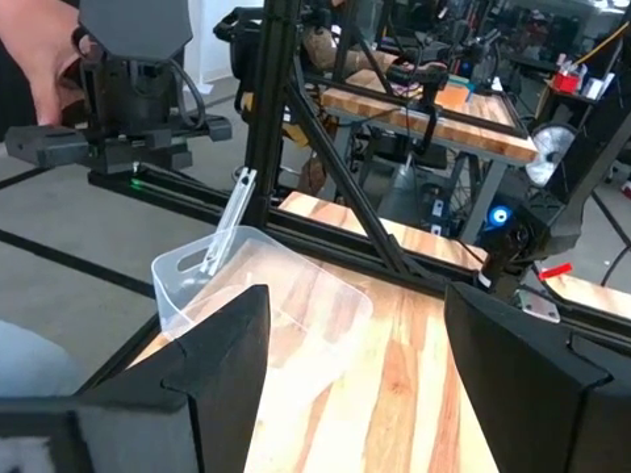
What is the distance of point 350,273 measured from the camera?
1.987 feet

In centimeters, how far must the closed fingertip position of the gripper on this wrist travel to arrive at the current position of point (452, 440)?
35.9

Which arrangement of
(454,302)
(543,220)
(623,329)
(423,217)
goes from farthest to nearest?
(423,217) > (623,329) > (543,220) > (454,302)

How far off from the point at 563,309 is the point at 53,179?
252.7cm

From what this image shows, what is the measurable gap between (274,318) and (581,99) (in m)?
3.744

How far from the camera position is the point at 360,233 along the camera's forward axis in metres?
0.699

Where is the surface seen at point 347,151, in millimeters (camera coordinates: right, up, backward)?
(125, 325, -1641)

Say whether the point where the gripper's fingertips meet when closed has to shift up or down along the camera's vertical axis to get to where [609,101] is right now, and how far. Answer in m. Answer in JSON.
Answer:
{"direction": "up", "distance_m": 0.156}

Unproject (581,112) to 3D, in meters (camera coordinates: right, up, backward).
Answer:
(2.166, 1.009, -3.388)

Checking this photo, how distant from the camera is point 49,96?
0.979ft

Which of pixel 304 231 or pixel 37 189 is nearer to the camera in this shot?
pixel 304 231

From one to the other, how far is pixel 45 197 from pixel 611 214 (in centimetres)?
394.6

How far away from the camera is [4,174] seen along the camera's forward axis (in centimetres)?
229.8

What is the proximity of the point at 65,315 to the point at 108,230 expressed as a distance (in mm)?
586

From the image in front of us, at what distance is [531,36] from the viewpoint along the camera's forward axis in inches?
162.52

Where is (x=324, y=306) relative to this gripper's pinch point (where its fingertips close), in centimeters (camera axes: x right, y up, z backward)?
(-0.2, -6.9, -42.3)

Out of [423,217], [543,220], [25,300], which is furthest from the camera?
[423,217]

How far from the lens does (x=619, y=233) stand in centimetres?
309.1

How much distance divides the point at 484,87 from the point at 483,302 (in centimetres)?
225.6

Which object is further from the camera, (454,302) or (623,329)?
(623,329)

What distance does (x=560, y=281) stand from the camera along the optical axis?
0.683 m

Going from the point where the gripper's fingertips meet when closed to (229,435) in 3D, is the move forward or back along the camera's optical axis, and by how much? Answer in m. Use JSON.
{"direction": "back", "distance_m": 0.034}

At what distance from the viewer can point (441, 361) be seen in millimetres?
488

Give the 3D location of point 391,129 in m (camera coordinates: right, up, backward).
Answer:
(0.275, 0.388, -1.543)

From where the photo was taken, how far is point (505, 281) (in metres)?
0.561

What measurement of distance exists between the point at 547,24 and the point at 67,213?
14.524ft
